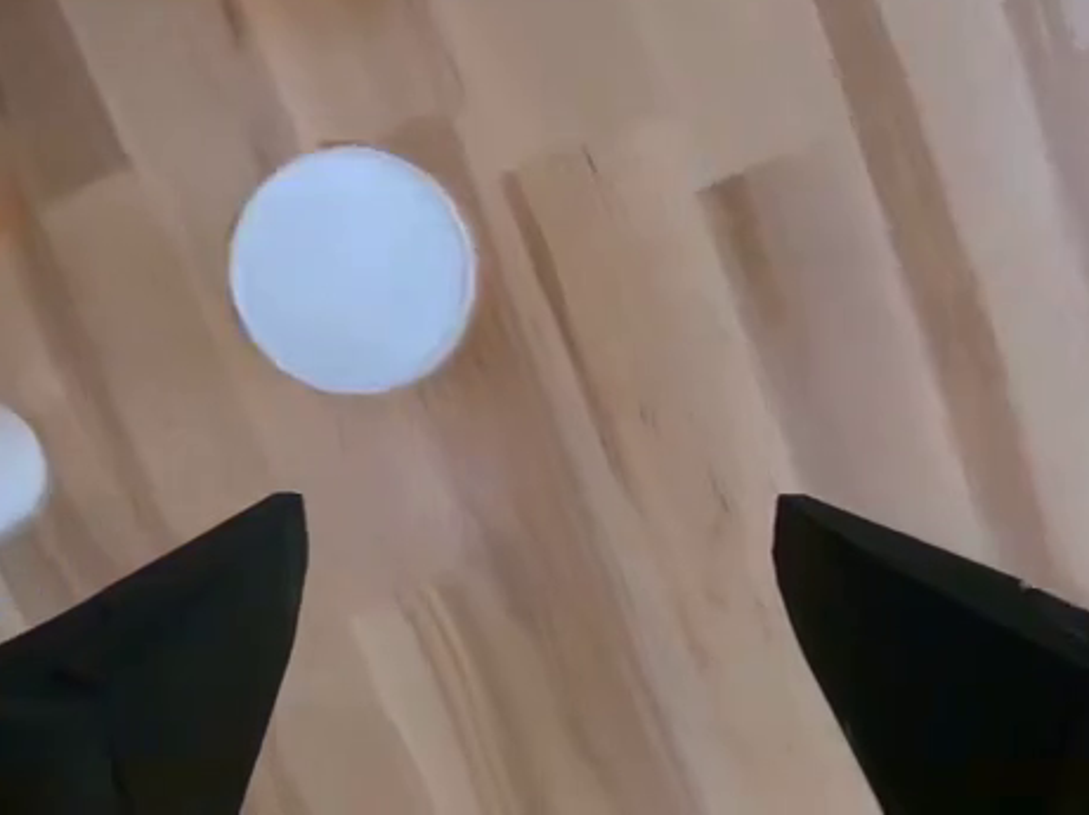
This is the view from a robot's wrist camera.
Input: the white cap located at (353,256) how wide
In m, please.
Output: 0.044
Input: How far from the camera would you say the white cap located at (353,256) is? In m, please.
Output: 0.138
